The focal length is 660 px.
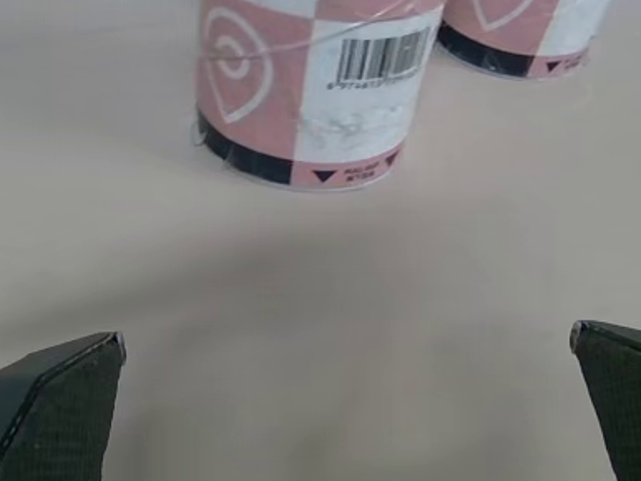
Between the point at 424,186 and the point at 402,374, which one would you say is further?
the point at 424,186

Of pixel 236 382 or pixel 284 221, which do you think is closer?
pixel 236 382

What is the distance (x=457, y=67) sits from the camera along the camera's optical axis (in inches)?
9.31

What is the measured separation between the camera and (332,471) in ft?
0.379

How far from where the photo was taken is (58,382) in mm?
77

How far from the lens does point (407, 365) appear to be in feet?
0.447

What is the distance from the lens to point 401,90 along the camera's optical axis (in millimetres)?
171

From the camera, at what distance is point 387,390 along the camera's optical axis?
13.1cm

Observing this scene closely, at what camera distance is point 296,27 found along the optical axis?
153 mm

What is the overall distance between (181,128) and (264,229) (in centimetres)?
4.4

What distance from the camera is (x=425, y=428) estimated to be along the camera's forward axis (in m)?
0.125

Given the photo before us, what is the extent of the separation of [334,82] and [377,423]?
8.2 cm

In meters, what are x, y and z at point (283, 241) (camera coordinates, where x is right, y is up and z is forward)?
(-0.009, 0.000, 0.162)

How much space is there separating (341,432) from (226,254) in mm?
54

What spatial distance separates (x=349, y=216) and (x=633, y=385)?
97 mm

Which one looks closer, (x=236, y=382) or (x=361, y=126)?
(x=236, y=382)

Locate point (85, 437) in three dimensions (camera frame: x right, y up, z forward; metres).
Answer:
(-0.031, -0.026, 0.084)

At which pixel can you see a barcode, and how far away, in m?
(381,53), 0.159 m
